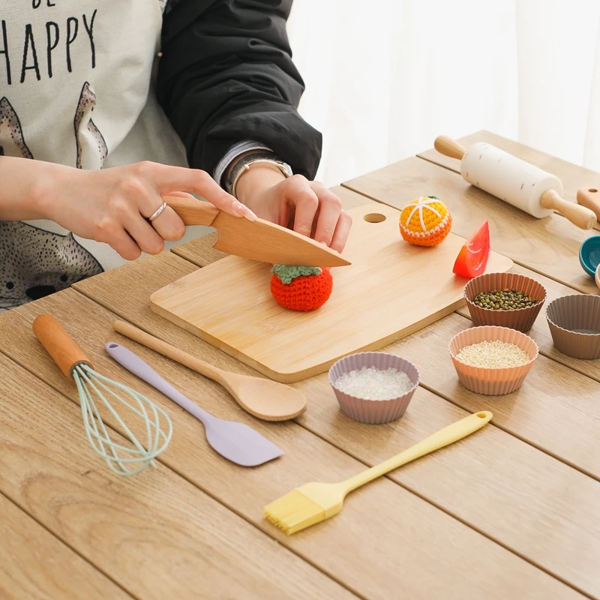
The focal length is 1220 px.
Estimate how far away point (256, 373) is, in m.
1.02
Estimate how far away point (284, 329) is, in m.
1.07
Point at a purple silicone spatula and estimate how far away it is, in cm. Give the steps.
Location: (214, 427)
Edge pixels: (104, 345), (268, 460)
Size in pixels = √((268 - 104)² + (460 - 345)²) = 200 px
Real size ≈ 15.5 cm
Distance from the camera = focal length · real size / size in pixels = 1220 · 15.5 / 200 = 94.5 cm
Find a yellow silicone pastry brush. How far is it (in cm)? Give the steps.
Location: (334, 493)
Edge pixels: (274, 523), (490, 415)
Size in pixels = √((490 - 274)² + (523 - 415)²) = 241 px
Real size ≈ 17.4 cm
Distance from the camera = focal length · real size / size in pixels = 1220 · 17.4 / 241 = 88.1 cm
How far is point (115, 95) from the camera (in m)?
1.32
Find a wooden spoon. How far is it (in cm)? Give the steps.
Location: (234, 382)
Edge pixels: (112, 324), (300, 414)
Size in pixels = √((300 - 112)² + (414 - 324)²) = 208 px
Real size ≈ 16.9 cm
Distance from the camera = focal length · real size / size in pixels = 1220 · 16.9 / 208 = 99.1 cm
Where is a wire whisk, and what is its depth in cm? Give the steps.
Location: (103, 397)
Edge pixels: (37, 317), (154, 466)
Size in pixels = √((154 - 37)² + (466 - 317)²) = 189 px
Real size ≈ 15.0 cm
Distance from the camera = focal length · real size / size in pixels = 1220 · 15.0 / 189 = 96.8 cm
